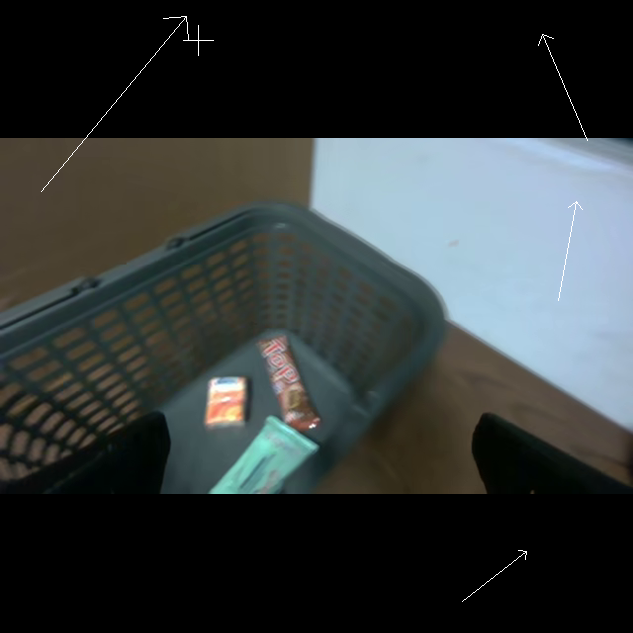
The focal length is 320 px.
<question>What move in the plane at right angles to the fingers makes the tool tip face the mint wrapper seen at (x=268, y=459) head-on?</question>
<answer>Left by 7 cm, then down by 29 cm</answer>
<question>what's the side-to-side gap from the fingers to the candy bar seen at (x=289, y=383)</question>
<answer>Left by 5 cm</answer>
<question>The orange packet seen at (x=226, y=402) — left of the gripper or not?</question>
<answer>Yes</answer>
